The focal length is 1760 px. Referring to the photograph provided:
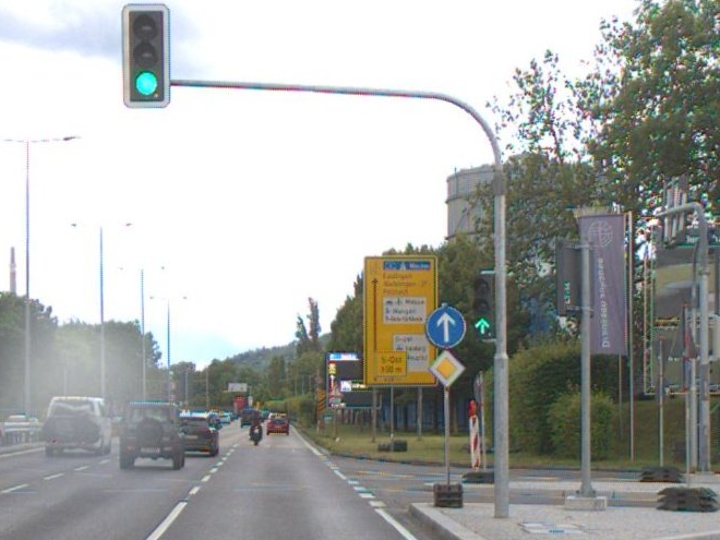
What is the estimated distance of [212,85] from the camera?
24.6 meters

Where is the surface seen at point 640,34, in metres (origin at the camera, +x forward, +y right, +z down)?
(58.16, 9.08, -7.23)

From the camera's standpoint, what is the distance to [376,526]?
80.9ft

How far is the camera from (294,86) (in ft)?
80.7

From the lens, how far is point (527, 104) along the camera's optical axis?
7014cm

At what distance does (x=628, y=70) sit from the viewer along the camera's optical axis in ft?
197

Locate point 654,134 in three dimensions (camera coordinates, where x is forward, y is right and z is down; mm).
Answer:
(55080, 9053, -3951)

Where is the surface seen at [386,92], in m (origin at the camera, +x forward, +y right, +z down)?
(24.63, 0.37, -2.33)

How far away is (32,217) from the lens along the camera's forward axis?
2701 inches

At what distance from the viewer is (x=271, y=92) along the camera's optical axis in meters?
24.6

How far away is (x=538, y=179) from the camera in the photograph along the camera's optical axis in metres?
68.8

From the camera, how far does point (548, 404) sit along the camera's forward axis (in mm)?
55581
